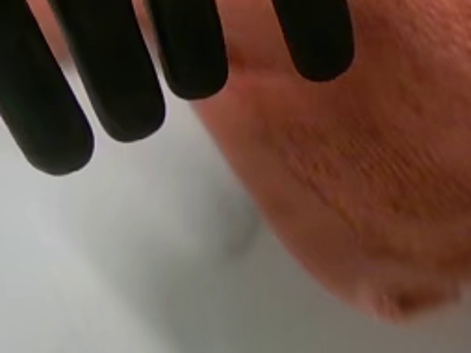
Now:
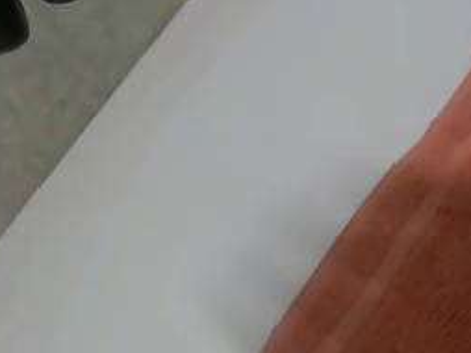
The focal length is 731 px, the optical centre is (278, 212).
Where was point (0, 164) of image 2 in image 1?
out of view
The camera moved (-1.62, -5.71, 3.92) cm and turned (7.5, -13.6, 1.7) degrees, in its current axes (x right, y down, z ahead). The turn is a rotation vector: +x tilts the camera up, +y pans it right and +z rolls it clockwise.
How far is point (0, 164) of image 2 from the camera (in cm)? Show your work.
In image 1: out of view, so can't triangulate
Depth ≈ 63.3 cm
